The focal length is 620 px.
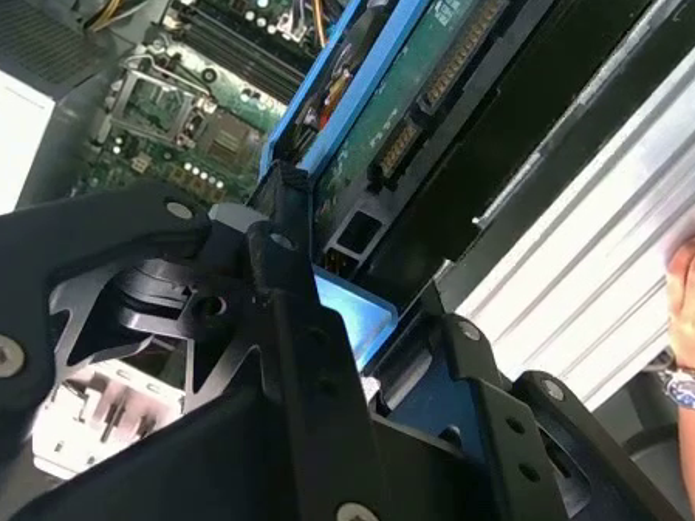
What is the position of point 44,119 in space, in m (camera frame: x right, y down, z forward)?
(-0.169, -0.079, 0.329)

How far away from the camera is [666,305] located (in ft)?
1.911

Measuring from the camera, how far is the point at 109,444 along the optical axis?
2.231ft

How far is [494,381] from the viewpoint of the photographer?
0.116 m

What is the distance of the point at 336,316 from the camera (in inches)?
3.83

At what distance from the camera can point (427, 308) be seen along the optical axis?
0.443 ft

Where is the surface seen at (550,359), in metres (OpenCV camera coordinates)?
(0.197, 0.097, 0.614)

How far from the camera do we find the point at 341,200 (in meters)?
0.133

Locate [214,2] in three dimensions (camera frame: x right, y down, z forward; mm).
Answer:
(-94, -183, 428)

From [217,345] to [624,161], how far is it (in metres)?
0.482

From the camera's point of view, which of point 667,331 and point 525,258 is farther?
point 667,331

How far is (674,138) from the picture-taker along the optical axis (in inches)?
19.76

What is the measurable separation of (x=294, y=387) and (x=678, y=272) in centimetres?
54.1

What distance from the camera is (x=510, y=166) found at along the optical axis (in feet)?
0.406

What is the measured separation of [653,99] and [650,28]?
0.208m

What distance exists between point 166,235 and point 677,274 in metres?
0.536

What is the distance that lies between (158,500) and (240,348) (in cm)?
3.6

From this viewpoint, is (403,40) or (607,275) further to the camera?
(607,275)

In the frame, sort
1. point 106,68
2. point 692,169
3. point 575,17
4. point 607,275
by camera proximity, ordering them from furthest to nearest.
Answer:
point 607,275, point 692,169, point 106,68, point 575,17

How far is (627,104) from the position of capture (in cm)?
31.2

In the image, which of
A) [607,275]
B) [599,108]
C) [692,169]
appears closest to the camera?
[599,108]

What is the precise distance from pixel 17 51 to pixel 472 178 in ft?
1.063
